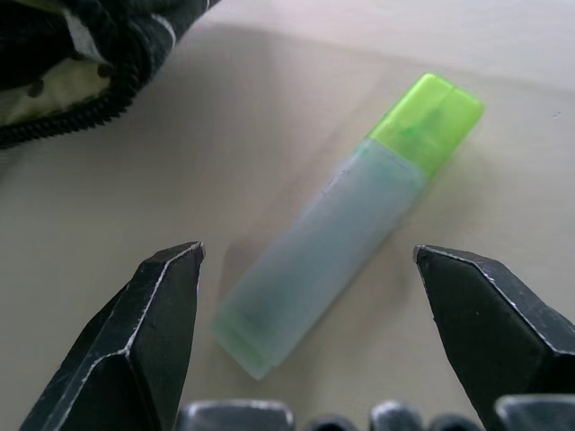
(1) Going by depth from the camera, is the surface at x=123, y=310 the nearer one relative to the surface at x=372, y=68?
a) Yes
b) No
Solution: a
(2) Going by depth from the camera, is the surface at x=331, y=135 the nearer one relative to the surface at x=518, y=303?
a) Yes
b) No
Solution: b
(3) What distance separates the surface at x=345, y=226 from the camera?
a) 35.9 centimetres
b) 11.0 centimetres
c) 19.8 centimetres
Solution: b
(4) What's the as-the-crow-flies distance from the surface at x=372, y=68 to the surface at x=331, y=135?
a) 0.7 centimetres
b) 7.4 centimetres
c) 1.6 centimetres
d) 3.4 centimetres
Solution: d
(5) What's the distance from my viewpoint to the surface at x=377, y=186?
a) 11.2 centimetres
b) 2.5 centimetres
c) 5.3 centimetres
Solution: a
